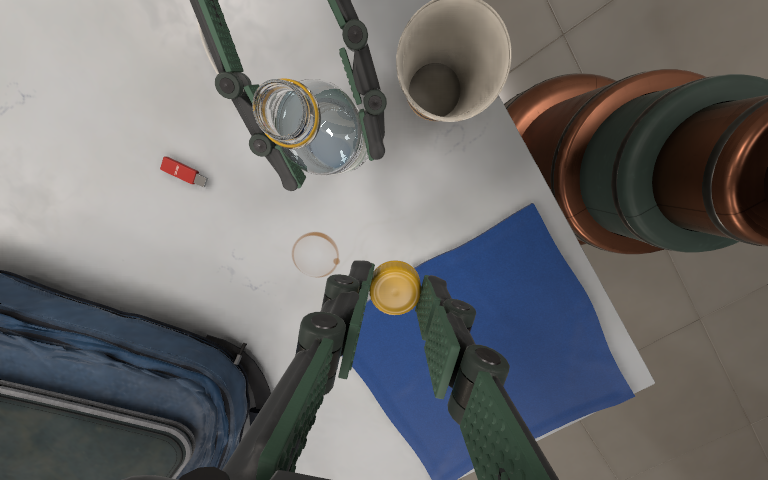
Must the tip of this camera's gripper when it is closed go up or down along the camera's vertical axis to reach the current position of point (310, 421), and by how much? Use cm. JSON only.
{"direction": "down", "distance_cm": 1.9}

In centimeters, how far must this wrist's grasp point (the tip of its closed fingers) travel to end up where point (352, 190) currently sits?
23.6

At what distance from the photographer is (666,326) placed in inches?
48.45

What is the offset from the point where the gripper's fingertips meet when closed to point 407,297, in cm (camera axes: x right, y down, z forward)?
(0.7, 0.0, 1.4)

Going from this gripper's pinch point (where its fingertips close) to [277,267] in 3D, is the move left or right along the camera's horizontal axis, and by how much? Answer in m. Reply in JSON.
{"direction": "left", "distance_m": 0.147}

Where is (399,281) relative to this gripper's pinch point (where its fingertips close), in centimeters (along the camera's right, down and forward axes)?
(0.3, -1.0, 1.2)

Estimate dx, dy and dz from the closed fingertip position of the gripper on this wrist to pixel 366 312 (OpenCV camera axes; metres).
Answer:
(-0.030, 0.063, 0.246)

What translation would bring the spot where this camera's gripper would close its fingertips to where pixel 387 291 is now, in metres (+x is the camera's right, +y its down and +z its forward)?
(-0.004, -0.004, 0.014)

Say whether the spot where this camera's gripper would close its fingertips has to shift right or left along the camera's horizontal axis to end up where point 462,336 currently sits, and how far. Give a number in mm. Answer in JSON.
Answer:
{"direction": "right", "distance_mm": 25}

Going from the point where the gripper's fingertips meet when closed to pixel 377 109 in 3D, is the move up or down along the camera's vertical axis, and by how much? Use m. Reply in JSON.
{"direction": "up", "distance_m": 0.122}

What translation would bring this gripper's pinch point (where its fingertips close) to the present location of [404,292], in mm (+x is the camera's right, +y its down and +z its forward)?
(6, -3, 13)

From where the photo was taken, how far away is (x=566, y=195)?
0.65 metres

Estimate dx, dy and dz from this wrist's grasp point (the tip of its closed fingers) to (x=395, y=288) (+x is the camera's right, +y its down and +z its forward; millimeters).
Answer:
(0, -5, 13)

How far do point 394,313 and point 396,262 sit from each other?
30mm

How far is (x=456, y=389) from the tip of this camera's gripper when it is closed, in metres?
0.06

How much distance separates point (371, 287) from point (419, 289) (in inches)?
1.10

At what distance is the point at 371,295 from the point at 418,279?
2.9 centimetres

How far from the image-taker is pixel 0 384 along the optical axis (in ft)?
1.08

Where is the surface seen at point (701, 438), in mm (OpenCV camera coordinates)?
(1399, 875, 1357)

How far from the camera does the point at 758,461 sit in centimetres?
138.2
